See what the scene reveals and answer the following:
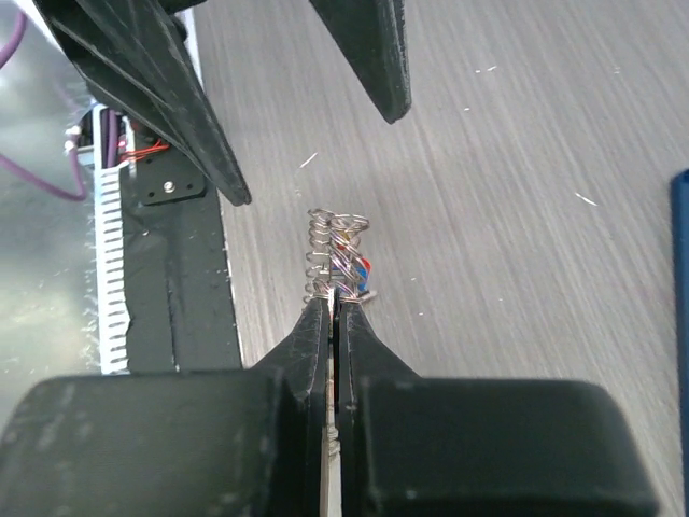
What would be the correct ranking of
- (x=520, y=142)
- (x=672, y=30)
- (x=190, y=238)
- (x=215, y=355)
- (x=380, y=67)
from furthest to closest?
(x=672, y=30) → (x=520, y=142) → (x=190, y=238) → (x=215, y=355) → (x=380, y=67)

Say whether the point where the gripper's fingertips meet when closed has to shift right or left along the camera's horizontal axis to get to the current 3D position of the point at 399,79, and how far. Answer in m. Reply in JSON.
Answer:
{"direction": "right", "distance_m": 0.024}

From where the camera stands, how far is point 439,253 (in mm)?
418

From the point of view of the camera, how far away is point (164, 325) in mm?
396

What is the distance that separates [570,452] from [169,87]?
0.129 meters

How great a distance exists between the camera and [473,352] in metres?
0.388

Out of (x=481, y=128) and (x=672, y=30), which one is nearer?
(x=481, y=128)

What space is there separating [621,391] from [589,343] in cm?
4.8

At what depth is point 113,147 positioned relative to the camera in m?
0.461

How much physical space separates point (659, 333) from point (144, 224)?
1.680 ft

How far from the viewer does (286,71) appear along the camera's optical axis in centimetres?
49.0

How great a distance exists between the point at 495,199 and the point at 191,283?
0.319 meters

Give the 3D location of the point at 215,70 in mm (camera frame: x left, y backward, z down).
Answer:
(153, -492, -220)

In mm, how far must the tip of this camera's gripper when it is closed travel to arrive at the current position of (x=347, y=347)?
54

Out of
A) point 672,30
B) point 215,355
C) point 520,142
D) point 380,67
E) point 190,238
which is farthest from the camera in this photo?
point 672,30

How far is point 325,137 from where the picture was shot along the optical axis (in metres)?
0.462

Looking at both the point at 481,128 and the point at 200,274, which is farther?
the point at 481,128

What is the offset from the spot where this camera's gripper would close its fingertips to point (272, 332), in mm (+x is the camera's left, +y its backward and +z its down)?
(66, -247, 52)

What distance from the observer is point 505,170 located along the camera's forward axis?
1.464ft

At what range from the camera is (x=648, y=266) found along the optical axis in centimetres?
41.2

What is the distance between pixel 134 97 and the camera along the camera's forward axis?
15.3 cm

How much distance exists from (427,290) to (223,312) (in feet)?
0.646

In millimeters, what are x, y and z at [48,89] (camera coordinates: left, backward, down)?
(346, -485, -196)

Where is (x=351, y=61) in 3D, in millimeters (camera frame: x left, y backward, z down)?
(-2, -178, -83)

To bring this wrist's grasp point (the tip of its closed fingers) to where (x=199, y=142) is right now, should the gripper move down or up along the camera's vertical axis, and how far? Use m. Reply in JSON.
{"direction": "up", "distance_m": 0.055}

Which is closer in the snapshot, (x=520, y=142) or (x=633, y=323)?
(x=633, y=323)

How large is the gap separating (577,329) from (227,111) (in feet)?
1.406
